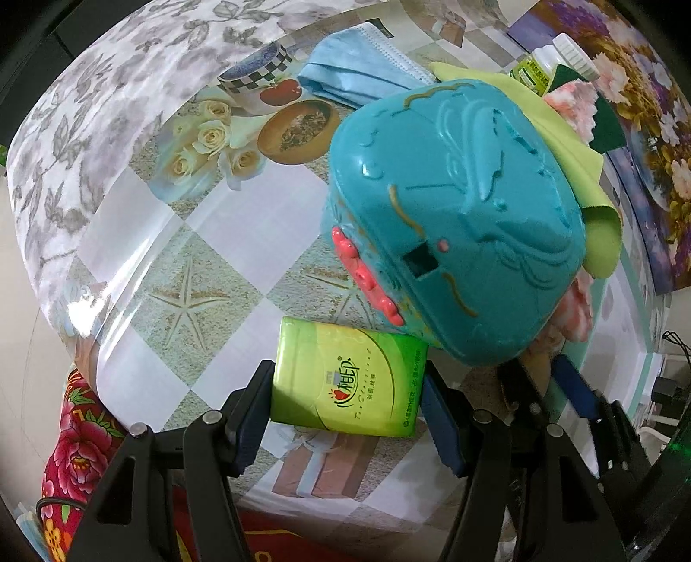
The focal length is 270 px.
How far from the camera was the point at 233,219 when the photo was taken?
5.16 inches

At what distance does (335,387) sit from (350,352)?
14 millimetres

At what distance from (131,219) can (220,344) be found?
104mm

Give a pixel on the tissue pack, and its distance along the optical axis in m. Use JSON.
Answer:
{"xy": [348, 383], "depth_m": 0.094}

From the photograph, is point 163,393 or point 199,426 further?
point 163,393

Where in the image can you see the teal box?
[454,225]

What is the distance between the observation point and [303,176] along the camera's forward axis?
13.5 cm

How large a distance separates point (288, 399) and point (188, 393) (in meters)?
0.078

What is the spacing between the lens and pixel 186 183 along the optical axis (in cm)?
12.8

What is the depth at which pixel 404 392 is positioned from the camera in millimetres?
94

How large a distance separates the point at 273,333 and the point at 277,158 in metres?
0.097

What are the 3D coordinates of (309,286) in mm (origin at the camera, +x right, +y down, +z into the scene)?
(-18, -5, 134)

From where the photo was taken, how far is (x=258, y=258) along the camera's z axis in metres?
0.132

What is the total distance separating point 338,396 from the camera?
0.093m

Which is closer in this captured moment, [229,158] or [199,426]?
[199,426]

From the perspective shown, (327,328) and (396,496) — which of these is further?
(396,496)

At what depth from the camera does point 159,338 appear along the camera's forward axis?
125 millimetres

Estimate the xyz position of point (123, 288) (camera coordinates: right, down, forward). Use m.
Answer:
(-0.137, -0.005, 0.123)

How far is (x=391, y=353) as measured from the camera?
9.6cm
